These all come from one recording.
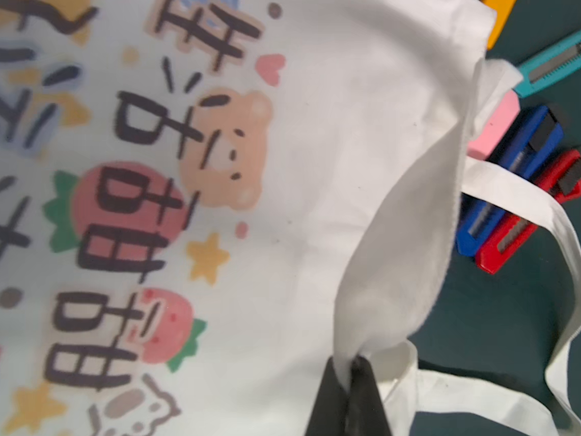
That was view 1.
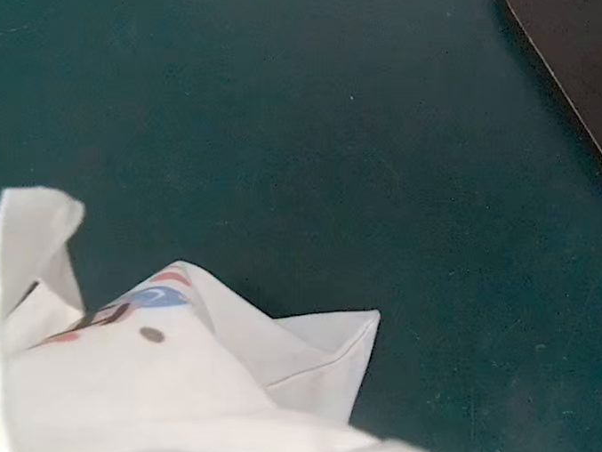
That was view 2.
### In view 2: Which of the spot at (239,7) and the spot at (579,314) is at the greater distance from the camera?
spot at (239,7)

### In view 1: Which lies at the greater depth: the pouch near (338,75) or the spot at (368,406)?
pouch near (338,75)

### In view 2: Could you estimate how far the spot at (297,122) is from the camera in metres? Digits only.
0.40

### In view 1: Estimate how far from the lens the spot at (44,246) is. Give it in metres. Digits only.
0.17

